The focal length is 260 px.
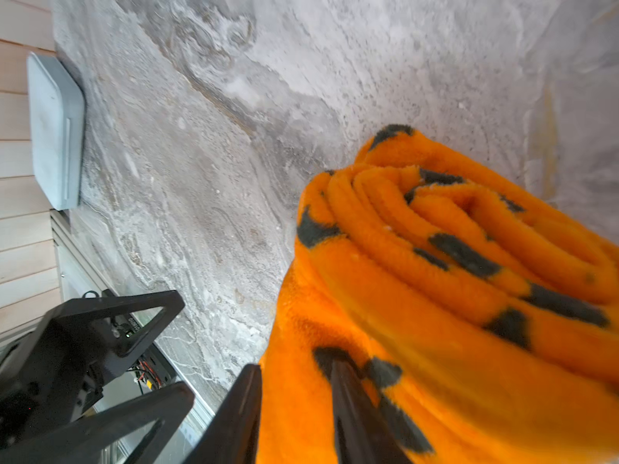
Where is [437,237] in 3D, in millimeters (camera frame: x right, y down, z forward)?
(41, 2, 85)

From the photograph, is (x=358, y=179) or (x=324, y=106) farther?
(x=324, y=106)

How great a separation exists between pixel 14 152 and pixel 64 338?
16.68 inches

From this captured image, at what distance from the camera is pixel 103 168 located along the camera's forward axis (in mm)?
346

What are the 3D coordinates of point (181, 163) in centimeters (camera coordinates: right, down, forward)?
(-13.1, -6.5, 26.0)

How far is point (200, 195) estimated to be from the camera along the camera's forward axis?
0.843ft

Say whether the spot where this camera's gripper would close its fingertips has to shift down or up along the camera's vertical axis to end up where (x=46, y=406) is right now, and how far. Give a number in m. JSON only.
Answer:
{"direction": "down", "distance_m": 0.035}

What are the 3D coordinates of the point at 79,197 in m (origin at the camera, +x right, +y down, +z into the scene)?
(-0.378, -0.053, 0.412)

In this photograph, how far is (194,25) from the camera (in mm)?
204

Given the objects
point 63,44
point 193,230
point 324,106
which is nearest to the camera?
point 324,106

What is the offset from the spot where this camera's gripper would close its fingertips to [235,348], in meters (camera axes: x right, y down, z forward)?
(-0.084, 0.075, 0.202)

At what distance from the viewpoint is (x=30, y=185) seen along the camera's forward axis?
1.418 feet

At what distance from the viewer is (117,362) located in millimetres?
184

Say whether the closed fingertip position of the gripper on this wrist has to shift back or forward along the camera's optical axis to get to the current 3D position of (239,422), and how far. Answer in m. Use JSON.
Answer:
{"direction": "back", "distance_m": 0.029}

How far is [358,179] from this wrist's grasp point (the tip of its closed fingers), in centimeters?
7.2

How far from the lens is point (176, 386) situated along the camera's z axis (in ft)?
0.391

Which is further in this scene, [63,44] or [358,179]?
[63,44]

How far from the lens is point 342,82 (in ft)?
0.525

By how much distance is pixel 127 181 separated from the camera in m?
0.322

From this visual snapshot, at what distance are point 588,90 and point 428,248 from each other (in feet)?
0.333

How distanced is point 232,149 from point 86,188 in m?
0.326

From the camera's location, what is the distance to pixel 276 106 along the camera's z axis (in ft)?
0.615

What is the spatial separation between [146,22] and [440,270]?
1.006 ft

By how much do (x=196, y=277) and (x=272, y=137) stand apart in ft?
0.613

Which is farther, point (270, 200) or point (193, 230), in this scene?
point (193, 230)

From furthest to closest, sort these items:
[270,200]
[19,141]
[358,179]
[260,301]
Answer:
[19,141]
[260,301]
[270,200]
[358,179]

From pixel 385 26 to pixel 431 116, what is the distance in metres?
0.052
